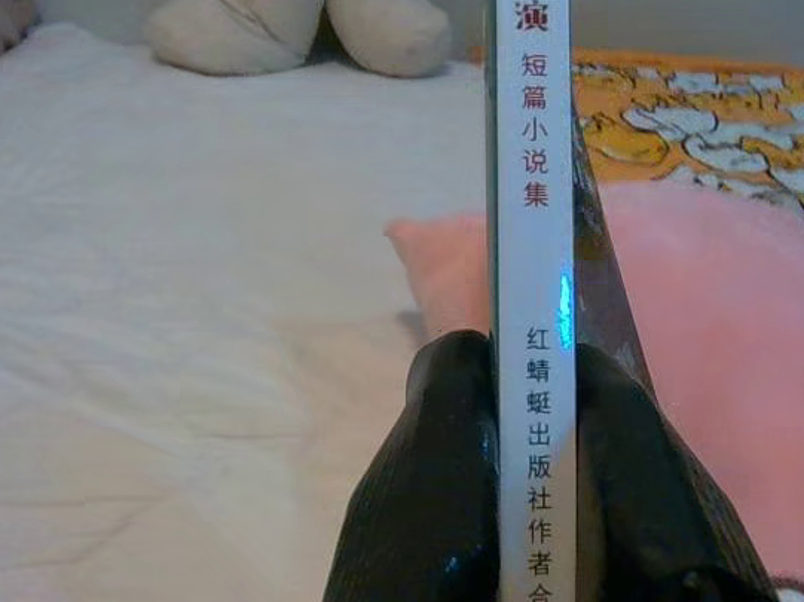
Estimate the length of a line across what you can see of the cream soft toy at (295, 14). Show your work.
Physical size ≈ 44.8 cm
Edges: (153, 14), (445, 14)
Apparent size = 445 - 153 = 292 px
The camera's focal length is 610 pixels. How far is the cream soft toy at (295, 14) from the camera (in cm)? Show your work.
Depth = focal length * physical size / apparent size = 610 * 44.8 / 292 = 93.6 cm
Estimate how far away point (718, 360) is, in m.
0.220
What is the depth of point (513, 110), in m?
0.080
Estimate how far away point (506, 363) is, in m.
0.074
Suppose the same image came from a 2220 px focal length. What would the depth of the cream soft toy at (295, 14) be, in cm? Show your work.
Depth = focal length * physical size / apparent size = 2220 * 44.8 / 292 = 340.6 cm
